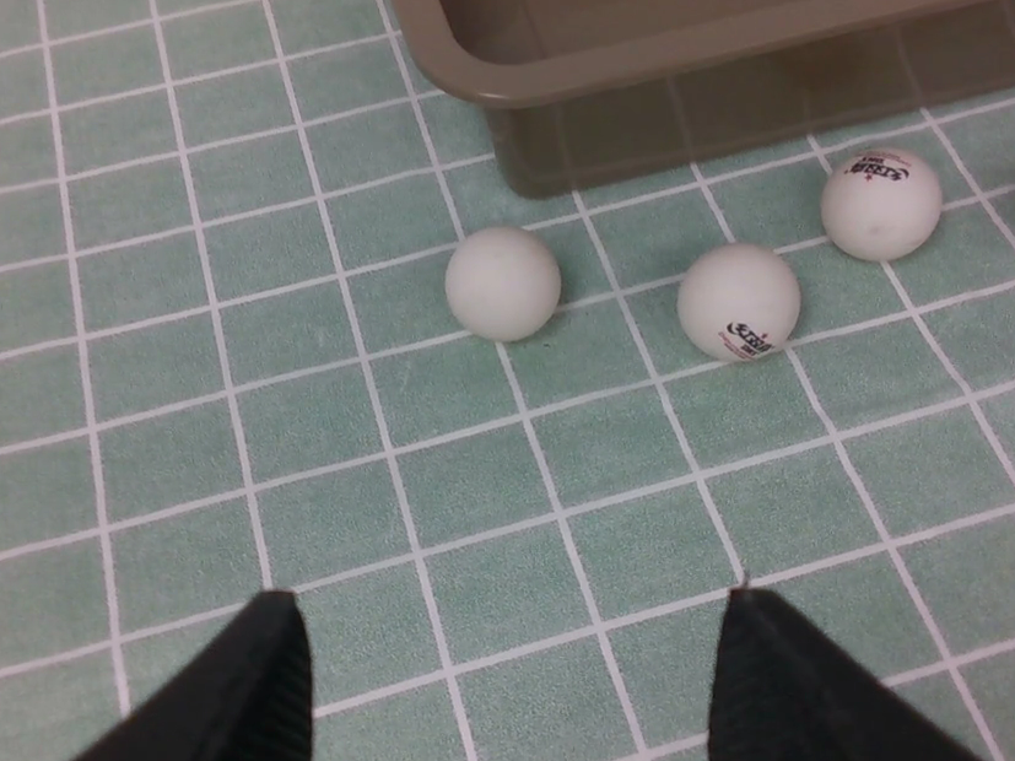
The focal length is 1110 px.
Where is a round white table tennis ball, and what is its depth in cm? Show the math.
Pixel: (740, 296)
Edges: (678, 302), (800, 302)
Span in the image = 800 - 678 = 122 px
Actual span: about 4.0 cm
Distance from the camera = focal length * actual span / span in the image = 1110 * 4.0 / 122 = 36.4 cm
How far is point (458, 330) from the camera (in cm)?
40.0
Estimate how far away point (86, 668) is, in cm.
34.1
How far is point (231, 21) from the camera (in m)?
0.487
